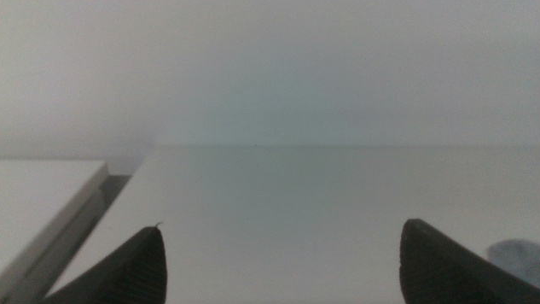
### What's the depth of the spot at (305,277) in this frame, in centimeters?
37.0

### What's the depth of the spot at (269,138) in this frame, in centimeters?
65.1

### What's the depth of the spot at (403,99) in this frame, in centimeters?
61.5

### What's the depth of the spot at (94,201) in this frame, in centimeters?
56.2

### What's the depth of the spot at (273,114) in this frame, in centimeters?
63.2

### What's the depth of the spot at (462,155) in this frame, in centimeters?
62.0

